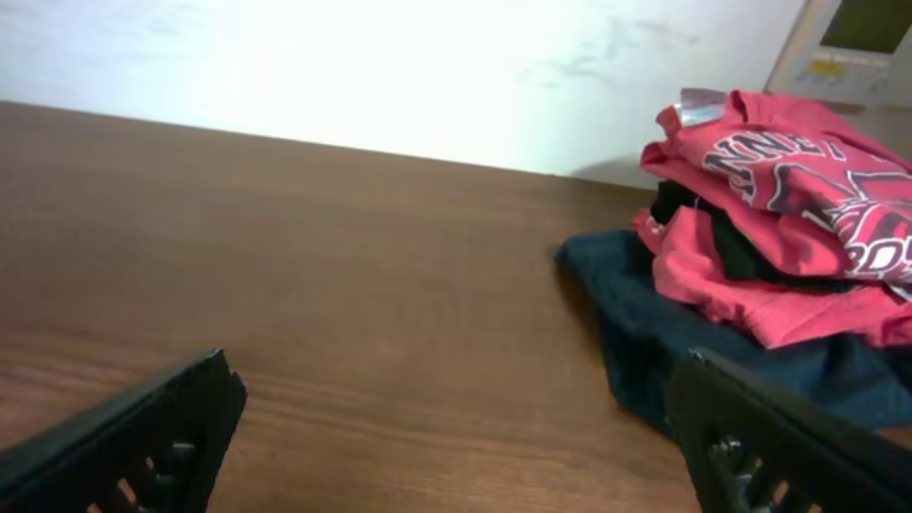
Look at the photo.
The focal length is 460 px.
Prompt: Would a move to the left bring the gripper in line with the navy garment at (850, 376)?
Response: nope

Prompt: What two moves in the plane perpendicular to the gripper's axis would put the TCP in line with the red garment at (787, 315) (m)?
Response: To center the red garment at (787, 315) on the tool axis, the gripper moves 0.203 m right and 0.078 m down.

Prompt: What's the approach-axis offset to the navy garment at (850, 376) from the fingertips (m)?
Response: About 0.161 m, forward only.

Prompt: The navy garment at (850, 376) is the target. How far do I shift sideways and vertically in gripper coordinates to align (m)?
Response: Move the gripper 0.250 m right and 0.118 m down.

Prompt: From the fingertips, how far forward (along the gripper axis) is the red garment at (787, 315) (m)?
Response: The red garment at (787, 315) is 0.168 m ahead.

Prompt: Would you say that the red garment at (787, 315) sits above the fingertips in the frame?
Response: Yep.

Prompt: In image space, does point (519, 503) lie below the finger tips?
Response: Yep.

